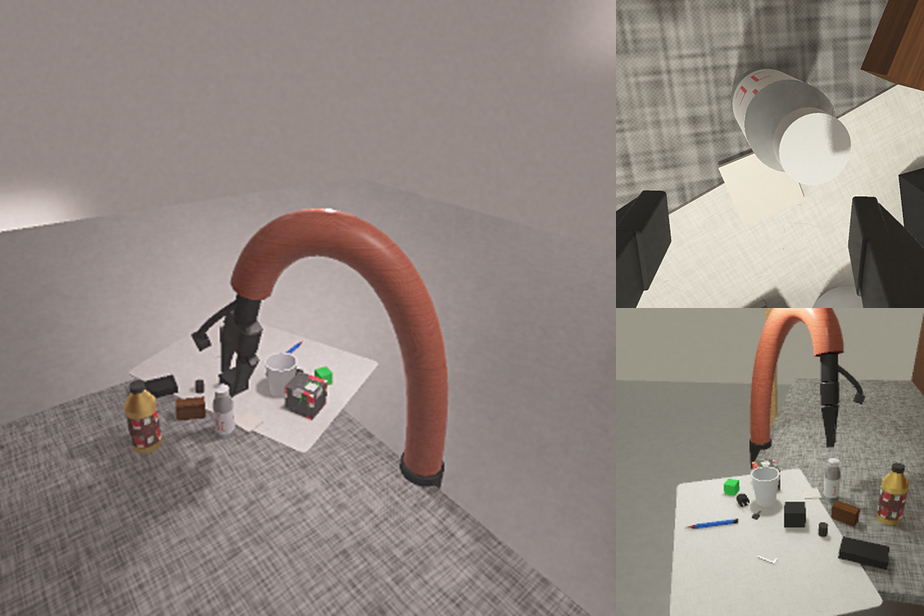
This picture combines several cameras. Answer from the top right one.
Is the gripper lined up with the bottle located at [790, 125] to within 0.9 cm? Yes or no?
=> no
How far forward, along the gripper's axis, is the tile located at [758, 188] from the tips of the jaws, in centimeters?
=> approximately 14.6 cm
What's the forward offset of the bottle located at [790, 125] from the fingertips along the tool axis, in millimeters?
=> approximately 40 mm
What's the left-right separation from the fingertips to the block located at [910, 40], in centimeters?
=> 8.0 cm right
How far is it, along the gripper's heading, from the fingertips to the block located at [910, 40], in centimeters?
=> approximately 14.6 cm
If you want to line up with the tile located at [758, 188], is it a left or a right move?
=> left
